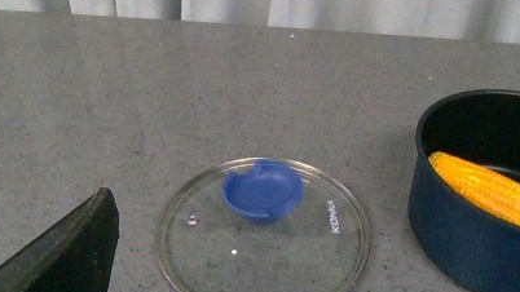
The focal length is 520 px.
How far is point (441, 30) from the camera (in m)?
0.734
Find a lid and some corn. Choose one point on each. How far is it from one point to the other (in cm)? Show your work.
Lid: at (245, 271), depth ≈ 38.3 cm
Corn: at (501, 197), depth ≈ 35.5 cm
Offset in the image plane ≈ 18.8 cm
Depth offset = 38.3 - 35.5 = 2.8 cm
Total distance = √(offset in the image plane² + depth offset²) = √(18.8² + 2.8²) = 19.0 cm
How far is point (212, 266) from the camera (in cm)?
38.8
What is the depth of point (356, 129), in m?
0.543
